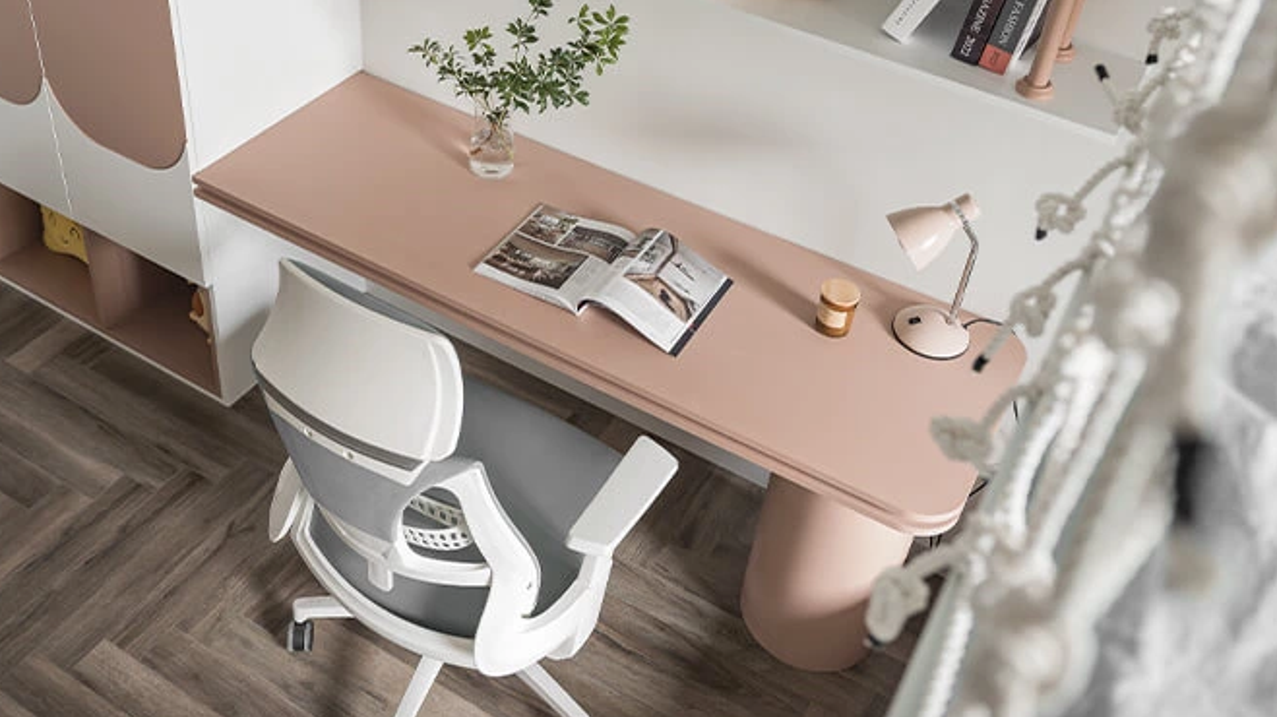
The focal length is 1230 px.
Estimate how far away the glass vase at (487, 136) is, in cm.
252.0
